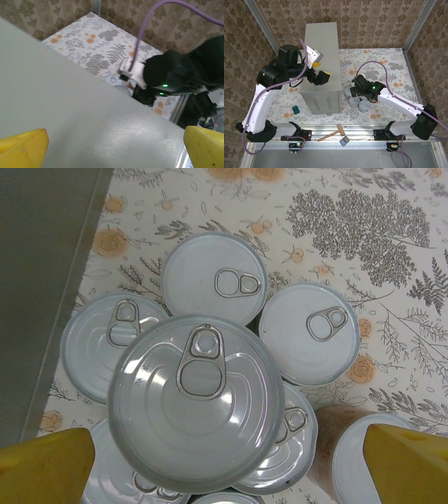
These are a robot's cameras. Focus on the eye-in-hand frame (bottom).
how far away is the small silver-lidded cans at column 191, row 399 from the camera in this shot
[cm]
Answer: 11.5 cm.
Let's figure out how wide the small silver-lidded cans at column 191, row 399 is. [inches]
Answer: 2.9 in.
